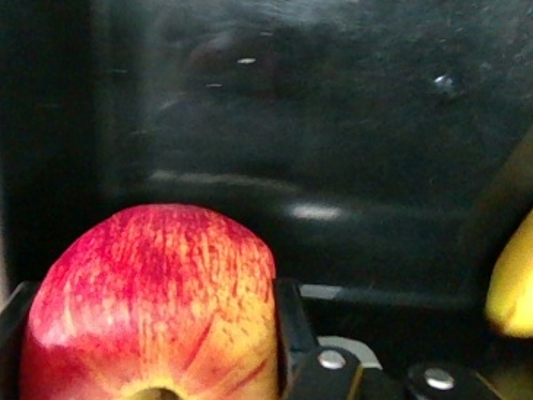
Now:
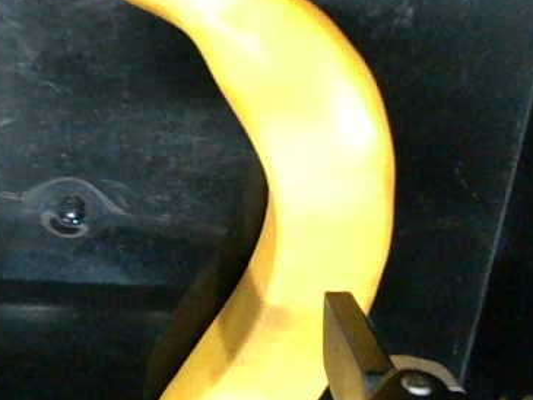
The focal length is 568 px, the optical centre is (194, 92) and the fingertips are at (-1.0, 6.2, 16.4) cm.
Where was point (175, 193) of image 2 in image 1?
[530, 71]
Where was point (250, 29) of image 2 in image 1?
out of view
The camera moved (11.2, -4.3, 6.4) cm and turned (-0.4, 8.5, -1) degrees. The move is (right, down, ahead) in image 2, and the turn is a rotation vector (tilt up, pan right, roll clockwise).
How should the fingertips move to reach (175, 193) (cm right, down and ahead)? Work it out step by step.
Same point in image 1: (530, 71)
Lens distortion: small
Without the rotation = (530, 71) rotated by (0.4, -8.5, 1) degrees = (425, 73)
Parallax in x = 425 - 175 = 250 px
Pixels from centre = 425 - 194 = 231 px
Depth = (focal length * move right - pixels from centre * move ahead) / parallax = (568 * 11.2 - 231 * 6.4) / 250 = (6361.6 - 1478.4) / 250 = 4883.2 / 250 = 19.5 cm
Right of the camera = (x - centre x) * depth / focal length = (175 - 194) * 19.5 / 568 = -0.7 cm
Down from the camera = (y - centre y) * depth / focal length = (193 - 92) * 19.5 / 568 = 3.5 cm
Offset = (right, down, depth) - fingertips = (-0.7, 3.5, 19.5) - (-1.0, 6.2, 16.4) = (0.3, -2.7, 3.1) cm
Would the fingertips close on that exact spot? no
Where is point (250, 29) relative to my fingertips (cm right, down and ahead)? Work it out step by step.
Same point in image 1: out of view, so can't triangulate
Depth by eye: about 15.2 cm
Right of the camera = (x - centre x) * depth / focal length = (250 - 194) * 15.2 / 568 = 1.5 cm
Down from the camera = (y - centre y) * depth / focal length = (29 - 92) * 15.2 / 568 = -1.7 cm
Offset = (right, down, depth) - fingertips = (1.5, -1.7, 15.2) - (-1.0, 6.2, 16.4) = (2.5, -7.9, -1.2) cm
Would the fingertips close on that exact spot? no
